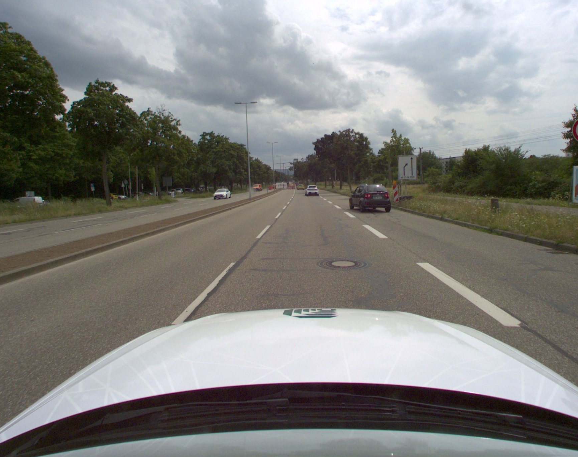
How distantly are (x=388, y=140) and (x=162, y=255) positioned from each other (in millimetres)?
17145

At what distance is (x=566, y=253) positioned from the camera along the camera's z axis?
7184 mm

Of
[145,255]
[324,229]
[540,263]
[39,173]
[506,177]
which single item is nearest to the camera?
[540,263]

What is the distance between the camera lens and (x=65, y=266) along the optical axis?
6991mm

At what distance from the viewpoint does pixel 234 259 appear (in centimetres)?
714

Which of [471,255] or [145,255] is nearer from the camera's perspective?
[471,255]

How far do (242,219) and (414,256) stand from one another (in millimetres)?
9536

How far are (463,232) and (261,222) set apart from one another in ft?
25.3

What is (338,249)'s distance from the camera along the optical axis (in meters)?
7.92

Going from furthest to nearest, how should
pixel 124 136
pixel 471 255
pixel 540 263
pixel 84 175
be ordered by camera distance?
pixel 84 175
pixel 124 136
pixel 471 255
pixel 540 263

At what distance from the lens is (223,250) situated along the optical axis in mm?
8201

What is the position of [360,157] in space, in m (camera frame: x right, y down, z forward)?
(7.89, -7.65, 34.38)

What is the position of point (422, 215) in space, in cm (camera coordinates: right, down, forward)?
(655, -63, 1561)

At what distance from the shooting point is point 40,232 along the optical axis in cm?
1452

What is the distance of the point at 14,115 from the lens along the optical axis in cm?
2152

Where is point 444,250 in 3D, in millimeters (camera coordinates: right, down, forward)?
(3697, 497, 7631)

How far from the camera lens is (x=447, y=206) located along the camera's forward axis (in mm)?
14731

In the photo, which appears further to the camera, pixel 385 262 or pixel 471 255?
pixel 471 255

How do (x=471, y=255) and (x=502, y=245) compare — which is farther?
(x=502, y=245)

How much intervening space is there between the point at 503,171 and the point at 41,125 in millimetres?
43211

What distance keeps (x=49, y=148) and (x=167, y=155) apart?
19368 millimetres

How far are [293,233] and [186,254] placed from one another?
387cm

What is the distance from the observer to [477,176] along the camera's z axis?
1595 inches
